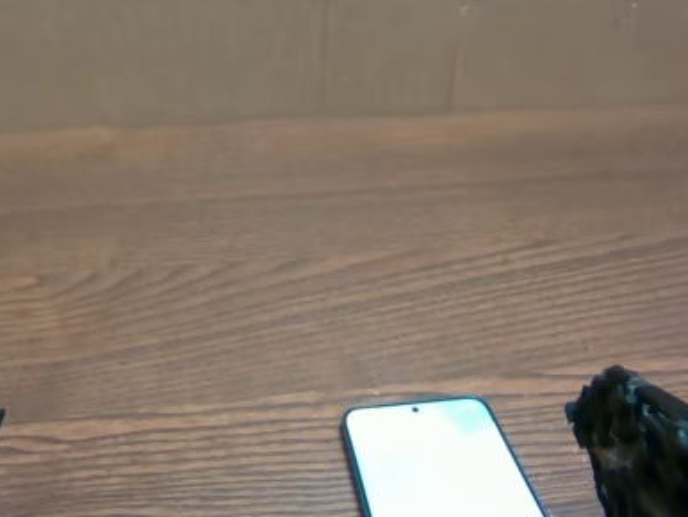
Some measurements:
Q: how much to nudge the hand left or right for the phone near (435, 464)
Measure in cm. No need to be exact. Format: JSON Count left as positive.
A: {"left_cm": -8}
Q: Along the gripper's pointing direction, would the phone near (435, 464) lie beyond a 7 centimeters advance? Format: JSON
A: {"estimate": true}
